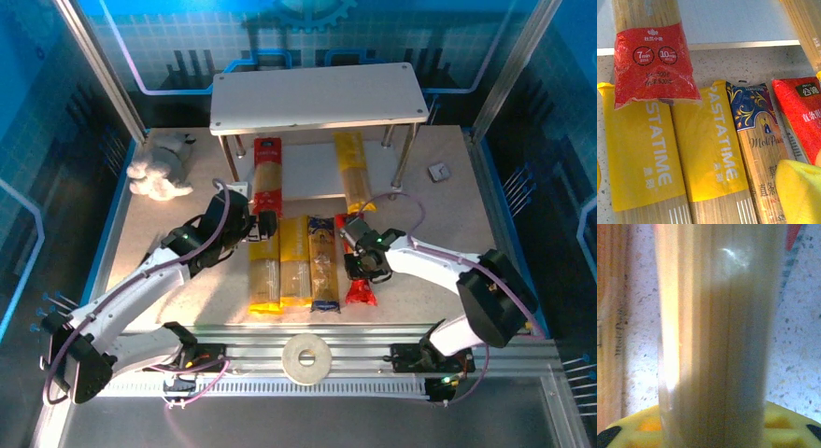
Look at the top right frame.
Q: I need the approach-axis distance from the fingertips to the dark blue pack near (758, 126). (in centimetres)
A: ~17.0 cm
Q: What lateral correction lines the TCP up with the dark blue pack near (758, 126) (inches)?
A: right: 3.8 in
